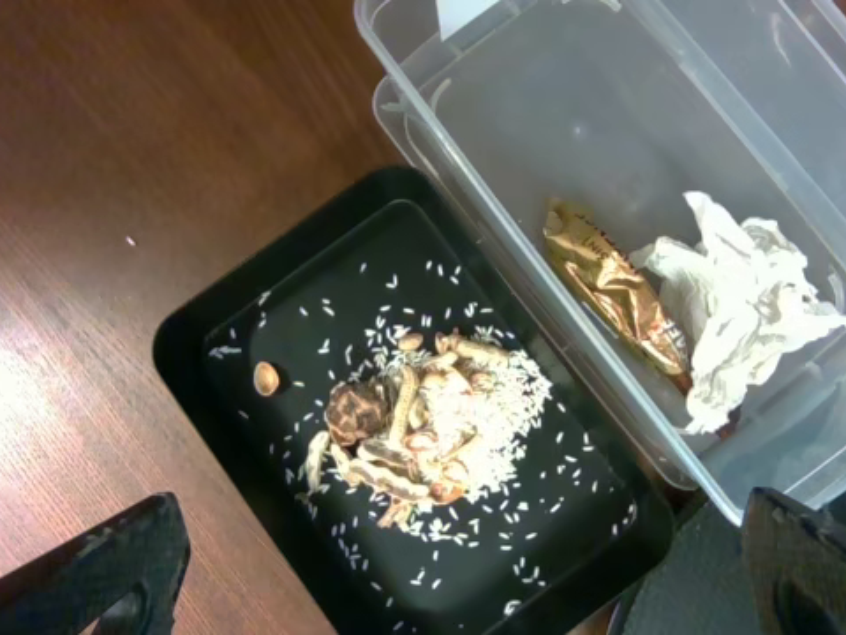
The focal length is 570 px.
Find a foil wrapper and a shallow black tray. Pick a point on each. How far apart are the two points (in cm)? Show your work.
Foil wrapper: pixel (598, 274), depth ≈ 33.3 cm
Shallow black tray: pixel (371, 239), depth ≈ 36.2 cm
Offset across the image ≈ 13.9 cm
Depth offset = 36.2 - 33.3 = 2.9 cm
Straight-line distance = √(offset across the image² + depth offset²) = √(13.9² + 2.9²) = 14.2 cm
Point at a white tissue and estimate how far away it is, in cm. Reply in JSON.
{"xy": [751, 314], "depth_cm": 31.2}
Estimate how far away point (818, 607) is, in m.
0.078
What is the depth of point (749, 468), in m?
0.318
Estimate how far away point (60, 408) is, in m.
0.357
